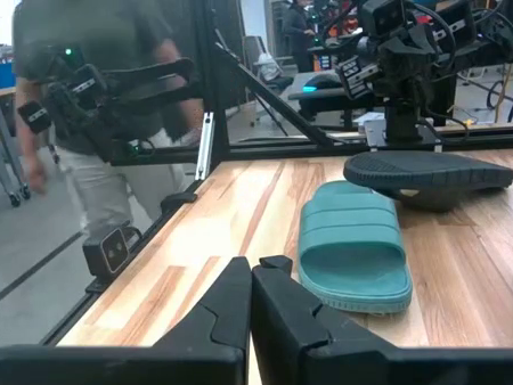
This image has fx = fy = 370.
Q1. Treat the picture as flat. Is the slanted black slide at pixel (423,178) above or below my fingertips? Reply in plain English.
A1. The slanted black slide at pixel (423,178) appears above the fingertips in the picture.

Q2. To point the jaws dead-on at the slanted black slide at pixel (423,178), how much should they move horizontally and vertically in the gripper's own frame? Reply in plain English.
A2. The gripper should go 23.0 cm right and 6.3 cm down.

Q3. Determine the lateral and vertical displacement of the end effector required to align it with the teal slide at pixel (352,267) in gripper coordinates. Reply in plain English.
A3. In the end effector's frame, pointing the fingers straight at the teal slide at pixel (352,267) calls for a shift of 11.9 cm right and 11.8 cm down.

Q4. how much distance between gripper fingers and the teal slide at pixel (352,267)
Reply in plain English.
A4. About 26.7 cm straight-line.

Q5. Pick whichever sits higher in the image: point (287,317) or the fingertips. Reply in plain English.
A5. In the image, the fingertips appear higher than point (287,317).

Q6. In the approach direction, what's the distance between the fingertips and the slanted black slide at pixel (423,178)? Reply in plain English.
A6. Around 31.3 cm forward.

